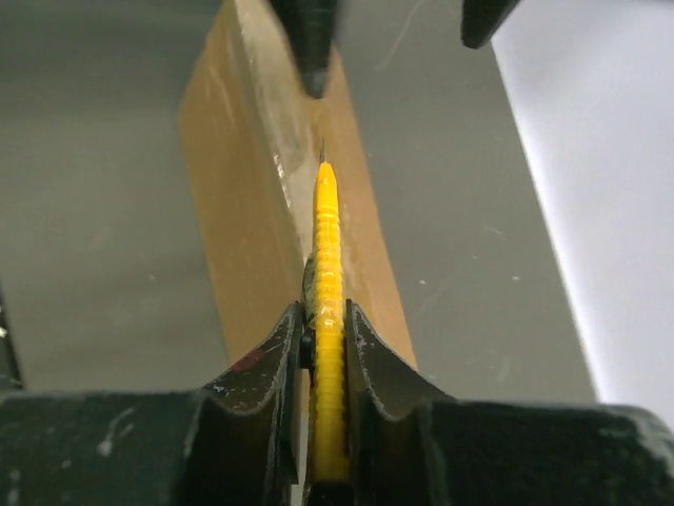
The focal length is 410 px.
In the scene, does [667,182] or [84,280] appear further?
[667,182]

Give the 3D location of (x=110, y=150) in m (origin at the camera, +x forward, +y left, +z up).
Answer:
(0.351, 0.195, 0.091)

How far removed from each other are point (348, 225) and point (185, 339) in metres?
0.202

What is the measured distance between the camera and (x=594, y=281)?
668 millimetres

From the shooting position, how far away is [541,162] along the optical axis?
0.692 m

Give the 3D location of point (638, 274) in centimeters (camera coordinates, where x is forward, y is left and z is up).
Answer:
(61.4, -45.4, -2.7)

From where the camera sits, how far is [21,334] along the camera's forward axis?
0.299 meters

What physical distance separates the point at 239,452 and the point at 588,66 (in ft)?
2.460

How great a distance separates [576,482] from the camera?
0.031 meters

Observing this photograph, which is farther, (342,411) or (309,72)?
(309,72)

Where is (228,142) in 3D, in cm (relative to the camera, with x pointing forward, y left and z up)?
(28.3, 7.5, 7.8)

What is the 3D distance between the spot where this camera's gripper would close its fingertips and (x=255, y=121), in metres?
0.140

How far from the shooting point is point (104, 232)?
339 millimetres

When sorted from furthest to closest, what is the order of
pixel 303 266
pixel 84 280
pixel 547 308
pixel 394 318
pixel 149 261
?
pixel 547 308 > pixel 149 261 > pixel 84 280 > pixel 394 318 > pixel 303 266

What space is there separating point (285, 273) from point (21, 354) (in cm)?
21.6

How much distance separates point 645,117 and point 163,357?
67.6cm

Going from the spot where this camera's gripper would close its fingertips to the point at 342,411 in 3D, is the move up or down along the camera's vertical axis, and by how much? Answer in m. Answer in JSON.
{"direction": "down", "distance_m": 0.018}

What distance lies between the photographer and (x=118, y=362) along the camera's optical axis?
32.8cm

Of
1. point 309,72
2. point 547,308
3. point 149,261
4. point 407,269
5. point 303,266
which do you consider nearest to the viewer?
point 309,72

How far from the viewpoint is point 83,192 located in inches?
13.20

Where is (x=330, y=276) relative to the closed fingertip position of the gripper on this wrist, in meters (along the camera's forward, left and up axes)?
(-0.020, -0.002, 0.014)

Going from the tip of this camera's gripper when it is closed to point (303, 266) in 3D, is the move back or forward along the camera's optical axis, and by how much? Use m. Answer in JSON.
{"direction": "forward", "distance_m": 0.074}

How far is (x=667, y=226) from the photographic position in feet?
1.884

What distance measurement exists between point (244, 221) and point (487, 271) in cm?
41.2

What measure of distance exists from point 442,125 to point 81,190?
461 millimetres

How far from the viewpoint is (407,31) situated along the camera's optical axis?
22.96 inches

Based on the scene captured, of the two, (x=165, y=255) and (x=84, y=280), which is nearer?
(x=84, y=280)
